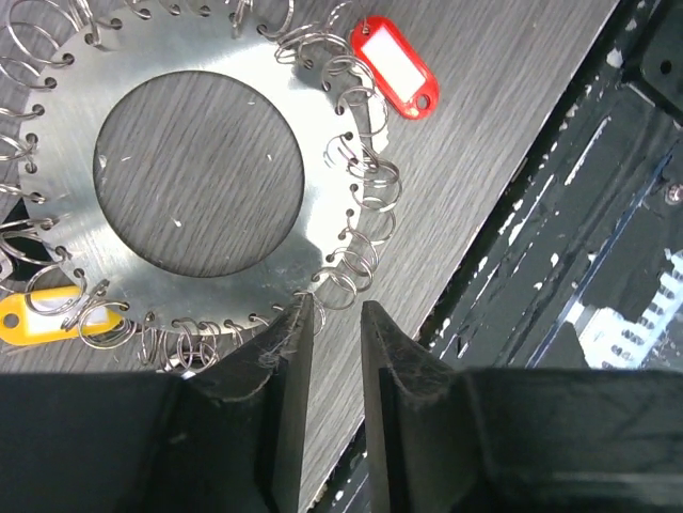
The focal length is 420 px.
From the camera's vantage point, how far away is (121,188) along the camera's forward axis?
17.5cm

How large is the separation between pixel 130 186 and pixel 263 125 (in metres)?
0.06

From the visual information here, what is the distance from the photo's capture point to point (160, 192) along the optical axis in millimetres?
178

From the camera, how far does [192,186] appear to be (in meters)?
0.18

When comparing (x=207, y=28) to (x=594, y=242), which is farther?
(x=594, y=242)

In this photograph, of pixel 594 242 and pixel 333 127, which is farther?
pixel 594 242

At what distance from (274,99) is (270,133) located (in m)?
0.01

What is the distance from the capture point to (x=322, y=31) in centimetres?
17.5

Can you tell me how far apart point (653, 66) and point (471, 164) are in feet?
0.33

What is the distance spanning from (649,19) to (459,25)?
0.326 ft

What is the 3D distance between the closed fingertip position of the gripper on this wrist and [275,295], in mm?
54

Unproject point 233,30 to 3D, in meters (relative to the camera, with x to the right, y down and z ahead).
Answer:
(-0.044, -0.092, 0.168)

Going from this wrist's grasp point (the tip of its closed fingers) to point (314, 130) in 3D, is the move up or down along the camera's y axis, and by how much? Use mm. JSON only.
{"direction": "up", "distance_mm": 72}

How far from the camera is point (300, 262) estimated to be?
194 millimetres

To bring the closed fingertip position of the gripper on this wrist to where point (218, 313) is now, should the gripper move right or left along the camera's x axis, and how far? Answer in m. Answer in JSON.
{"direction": "left", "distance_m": 0.055}

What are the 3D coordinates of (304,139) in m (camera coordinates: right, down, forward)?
(-0.016, -0.052, 0.182)

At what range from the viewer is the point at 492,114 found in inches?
7.76

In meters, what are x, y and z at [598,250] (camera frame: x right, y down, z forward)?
(0.139, -0.004, 0.224)

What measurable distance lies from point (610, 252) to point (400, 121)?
0.14 metres

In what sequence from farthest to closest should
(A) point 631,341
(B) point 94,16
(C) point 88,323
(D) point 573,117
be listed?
(A) point 631,341
(D) point 573,117
(C) point 88,323
(B) point 94,16

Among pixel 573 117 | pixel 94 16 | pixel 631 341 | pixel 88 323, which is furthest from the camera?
pixel 631 341

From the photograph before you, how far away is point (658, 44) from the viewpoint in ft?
0.65

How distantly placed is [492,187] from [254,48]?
0.414 feet

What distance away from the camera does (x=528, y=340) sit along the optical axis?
22.9 centimetres

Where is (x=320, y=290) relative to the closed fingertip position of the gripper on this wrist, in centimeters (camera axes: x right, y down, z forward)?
(-0.8, -0.2, 5.1)

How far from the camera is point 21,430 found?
0.106 feet

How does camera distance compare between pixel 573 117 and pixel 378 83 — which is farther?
pixel 573 117
